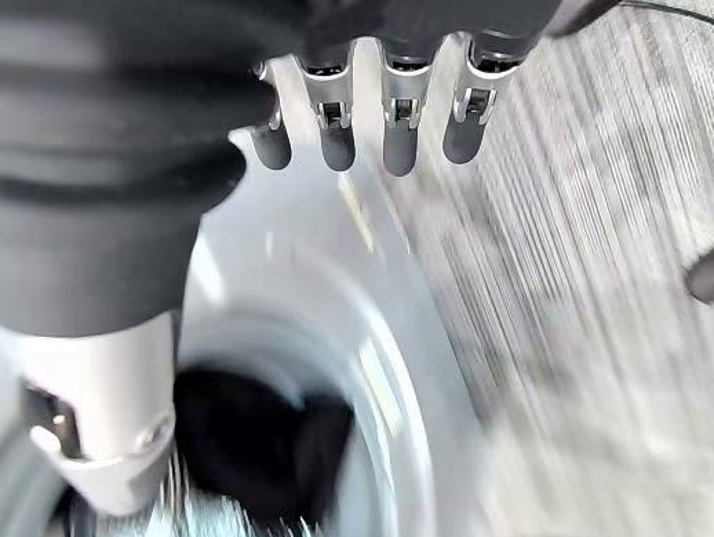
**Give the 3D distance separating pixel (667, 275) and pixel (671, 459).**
25.9 centimetres

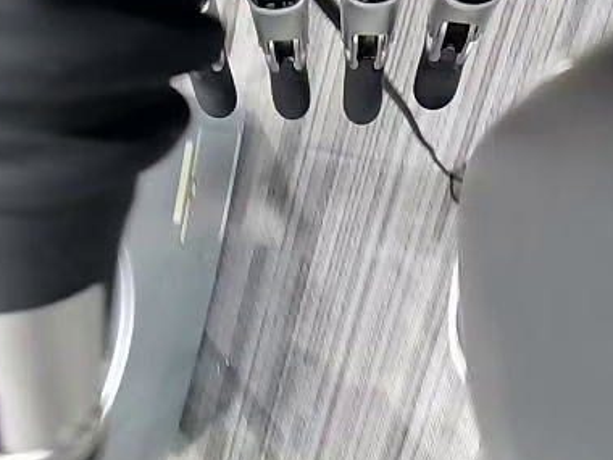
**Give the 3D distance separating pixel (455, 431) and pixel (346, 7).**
57.4 centimetres

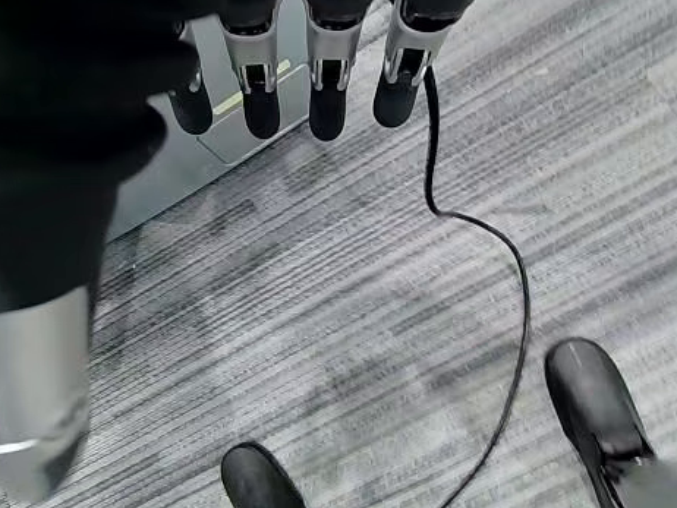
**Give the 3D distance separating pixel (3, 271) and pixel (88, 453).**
60.1 centimetres

